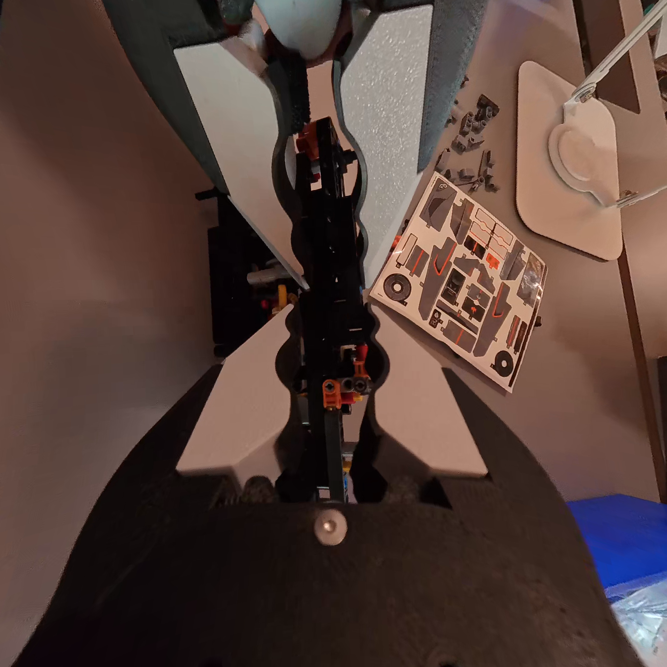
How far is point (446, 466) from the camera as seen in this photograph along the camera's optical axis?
0.06 m

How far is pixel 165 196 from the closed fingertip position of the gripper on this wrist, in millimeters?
146

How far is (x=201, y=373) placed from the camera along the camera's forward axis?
18.3cm

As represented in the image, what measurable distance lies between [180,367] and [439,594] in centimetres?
18.0

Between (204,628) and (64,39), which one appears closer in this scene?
(204,628)

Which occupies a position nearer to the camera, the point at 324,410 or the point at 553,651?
the point at 553,651

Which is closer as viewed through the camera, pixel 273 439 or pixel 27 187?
pixel 273 439

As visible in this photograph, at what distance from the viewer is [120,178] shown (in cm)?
18.4

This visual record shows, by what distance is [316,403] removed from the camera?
0.14 m

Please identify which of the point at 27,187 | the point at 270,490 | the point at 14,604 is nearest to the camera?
the point at 270,490

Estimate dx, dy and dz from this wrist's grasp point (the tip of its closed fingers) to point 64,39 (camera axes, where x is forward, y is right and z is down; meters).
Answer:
(0.033, -0.179, -0.180)

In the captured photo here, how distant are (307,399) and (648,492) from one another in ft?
1.32

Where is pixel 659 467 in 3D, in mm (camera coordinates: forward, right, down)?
(309, 360, 148)

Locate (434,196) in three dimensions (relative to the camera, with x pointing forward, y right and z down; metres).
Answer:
(0.259, 0.093, -0.127)

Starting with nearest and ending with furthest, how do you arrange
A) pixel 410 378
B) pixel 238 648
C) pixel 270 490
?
1. pixel 238 648
2. pixel 270 490
3. pixel 410 378

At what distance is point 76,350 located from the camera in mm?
164

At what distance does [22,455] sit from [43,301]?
0.09 metres

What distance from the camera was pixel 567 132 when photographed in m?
0.33

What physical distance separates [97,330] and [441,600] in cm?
20.7

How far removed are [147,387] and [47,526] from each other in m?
0.08

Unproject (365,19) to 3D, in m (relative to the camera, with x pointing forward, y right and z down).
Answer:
(0.075, 0.009, -0.084)

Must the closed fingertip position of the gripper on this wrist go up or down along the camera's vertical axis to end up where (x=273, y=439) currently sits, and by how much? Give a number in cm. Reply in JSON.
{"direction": "down", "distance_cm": 4.1}

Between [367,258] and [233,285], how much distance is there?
0.09m

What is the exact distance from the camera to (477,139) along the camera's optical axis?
28.5 centimetres

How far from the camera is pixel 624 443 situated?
0.30 m

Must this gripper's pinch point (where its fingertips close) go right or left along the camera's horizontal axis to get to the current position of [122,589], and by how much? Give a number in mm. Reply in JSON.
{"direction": "left", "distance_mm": 32}

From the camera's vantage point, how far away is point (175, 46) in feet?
0.25
